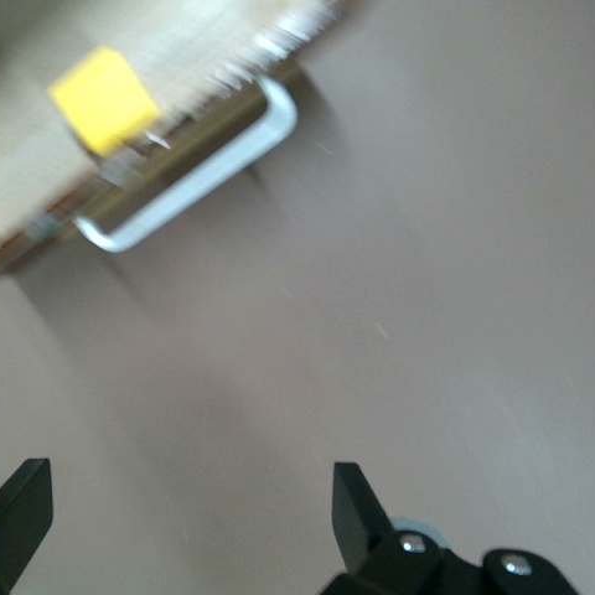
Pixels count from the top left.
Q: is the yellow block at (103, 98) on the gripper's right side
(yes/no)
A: No
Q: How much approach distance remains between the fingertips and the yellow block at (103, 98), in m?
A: Ignoring sideways offset, the yellow block at (103, 98) is ahead of the fingertips along the approach axis by 0.174 m.
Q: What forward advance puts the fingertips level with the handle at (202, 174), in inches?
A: The forward offset of the handle at (202, 174) from the gripper's fingertips along the gripper's pointing direction is 7.7 in.
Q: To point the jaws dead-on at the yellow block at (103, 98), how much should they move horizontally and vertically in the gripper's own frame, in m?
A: Aligning the claw with the yellow block at (103, 98) in the end effector's frame takes 0.070 m to the left and 0.174 m up.
